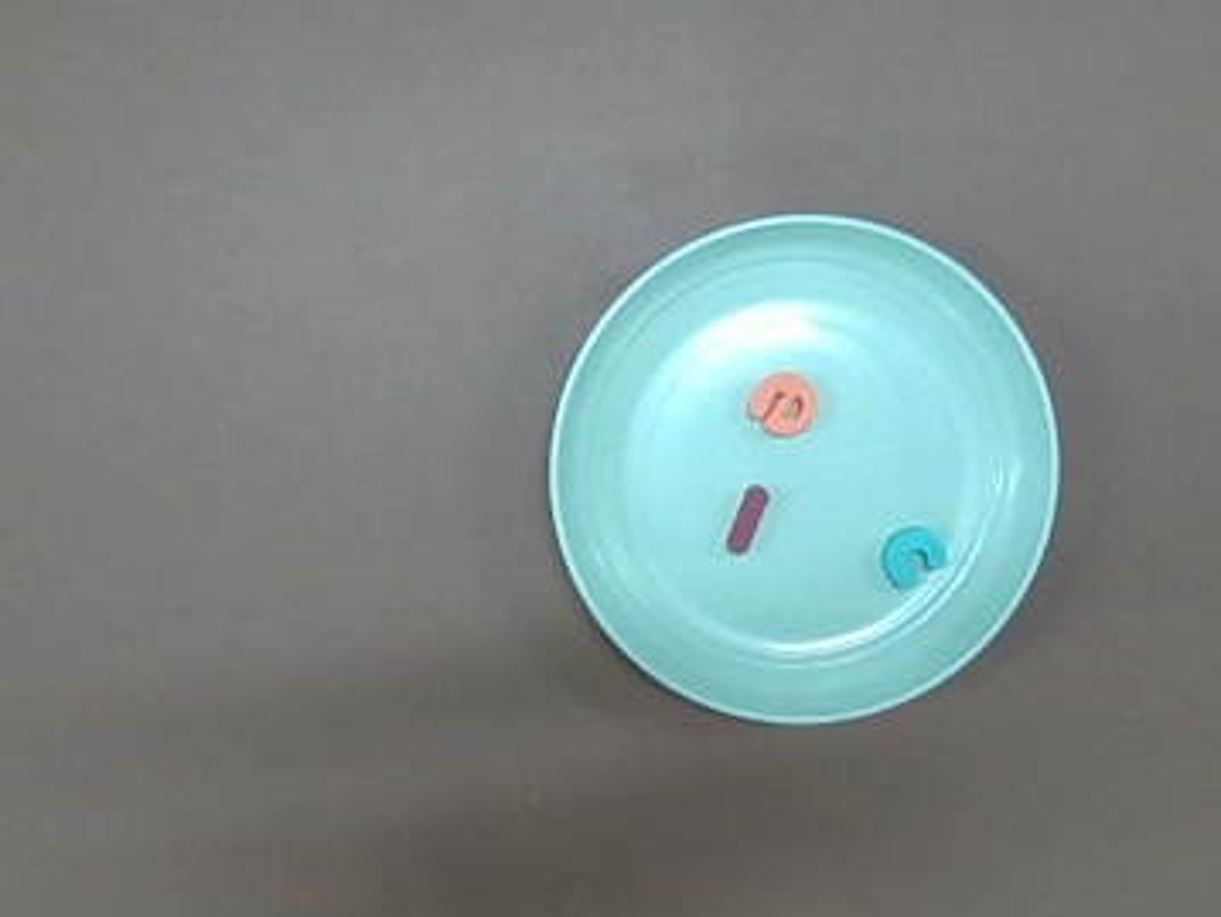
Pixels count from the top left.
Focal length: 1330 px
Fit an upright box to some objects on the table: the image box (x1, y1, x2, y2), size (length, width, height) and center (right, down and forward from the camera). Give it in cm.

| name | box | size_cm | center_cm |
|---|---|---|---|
| blue plate | [549, 215, 1057, 723] | [19.3, 19.3, 2.1] | [7.5, 0.6, 52.9] |

